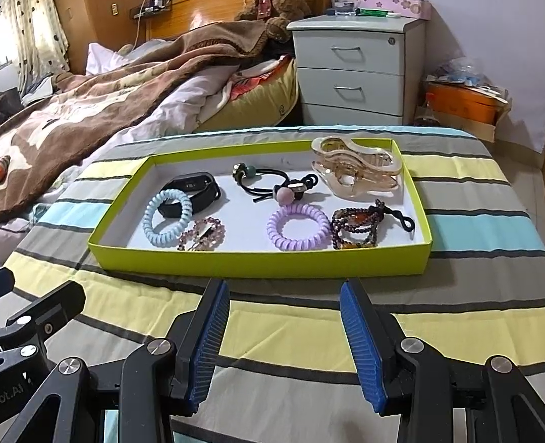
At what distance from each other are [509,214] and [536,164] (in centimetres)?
128.0

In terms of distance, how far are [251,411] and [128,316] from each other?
12.3 centimetres

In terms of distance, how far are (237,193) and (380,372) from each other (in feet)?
0.85

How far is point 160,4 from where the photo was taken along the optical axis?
5.253 ft

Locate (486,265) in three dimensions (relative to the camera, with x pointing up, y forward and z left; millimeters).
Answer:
(-36, 200, -166)

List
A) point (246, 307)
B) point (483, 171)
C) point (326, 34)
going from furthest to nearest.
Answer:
1. point (326, 34)
2. point (483, 171)
3. point (246, 307)

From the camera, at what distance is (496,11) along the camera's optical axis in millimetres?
774

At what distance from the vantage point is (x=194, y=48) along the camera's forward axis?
106.9 cm

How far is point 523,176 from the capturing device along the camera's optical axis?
39.27 inches

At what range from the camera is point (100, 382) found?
0.224ft

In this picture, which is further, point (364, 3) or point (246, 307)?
point (364, 3)

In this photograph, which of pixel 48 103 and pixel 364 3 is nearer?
pixel 364 3

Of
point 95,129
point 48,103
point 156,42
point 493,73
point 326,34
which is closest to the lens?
point 95,129

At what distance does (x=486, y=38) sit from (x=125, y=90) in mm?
1502

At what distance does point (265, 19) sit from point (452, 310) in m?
1.25

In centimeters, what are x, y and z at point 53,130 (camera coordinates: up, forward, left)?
(27.3, 75.7, 68.0)

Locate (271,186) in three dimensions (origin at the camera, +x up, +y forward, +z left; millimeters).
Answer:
(36, 315, 1)

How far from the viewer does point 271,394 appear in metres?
0.16

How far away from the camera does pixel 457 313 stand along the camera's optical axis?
178 mm

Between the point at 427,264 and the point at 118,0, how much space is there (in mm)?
2425

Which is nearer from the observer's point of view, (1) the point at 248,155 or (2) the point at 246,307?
(2) the point at 246,307

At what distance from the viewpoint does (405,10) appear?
887 millimetres

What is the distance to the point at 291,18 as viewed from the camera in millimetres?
1012
